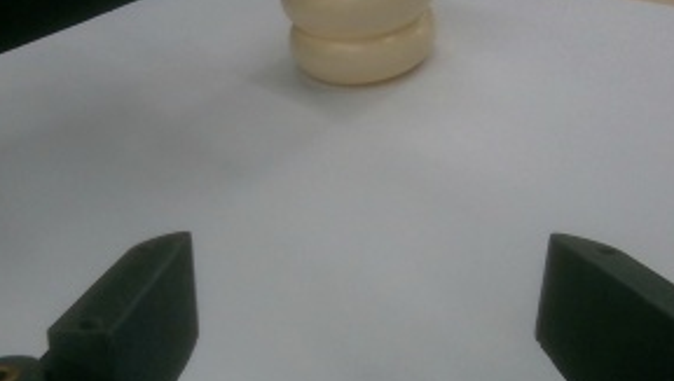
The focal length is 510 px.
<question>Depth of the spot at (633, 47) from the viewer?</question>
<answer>about 347 mm</answer>
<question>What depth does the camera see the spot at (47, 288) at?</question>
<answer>about 237 mm</answer>
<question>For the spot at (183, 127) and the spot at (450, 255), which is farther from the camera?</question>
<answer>the spot at (183, 127)</answer>
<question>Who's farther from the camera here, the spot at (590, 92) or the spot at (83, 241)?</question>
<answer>the spot at (590, 92)</answer>
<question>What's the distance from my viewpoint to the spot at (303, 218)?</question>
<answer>about 256 mm</answer>
